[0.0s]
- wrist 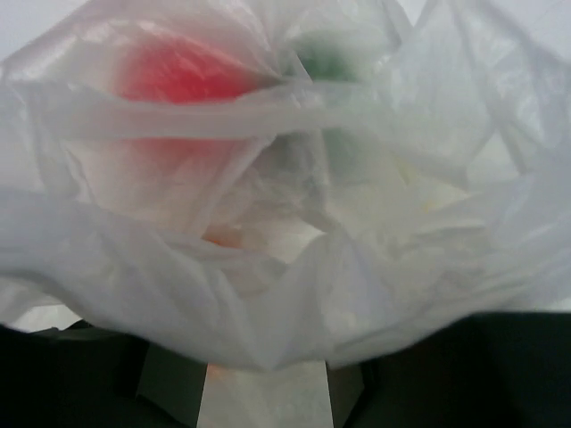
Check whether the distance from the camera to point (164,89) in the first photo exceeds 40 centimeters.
No
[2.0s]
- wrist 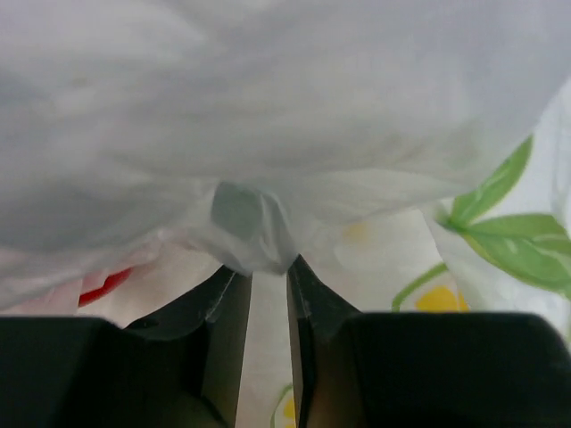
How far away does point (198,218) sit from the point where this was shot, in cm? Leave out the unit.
19.5
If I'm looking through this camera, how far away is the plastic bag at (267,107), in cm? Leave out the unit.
20.2
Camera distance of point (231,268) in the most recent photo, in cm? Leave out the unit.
12.6
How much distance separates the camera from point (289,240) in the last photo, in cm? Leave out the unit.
20.1
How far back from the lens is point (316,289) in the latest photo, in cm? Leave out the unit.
10.1
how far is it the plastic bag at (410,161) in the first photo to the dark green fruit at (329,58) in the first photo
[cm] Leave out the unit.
8.5
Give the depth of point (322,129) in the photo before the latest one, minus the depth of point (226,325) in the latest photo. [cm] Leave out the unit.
11.1
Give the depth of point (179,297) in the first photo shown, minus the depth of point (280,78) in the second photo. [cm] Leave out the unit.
-10.7
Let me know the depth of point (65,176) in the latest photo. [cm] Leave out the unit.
19.0
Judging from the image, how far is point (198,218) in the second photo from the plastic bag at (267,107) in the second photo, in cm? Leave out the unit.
7.5
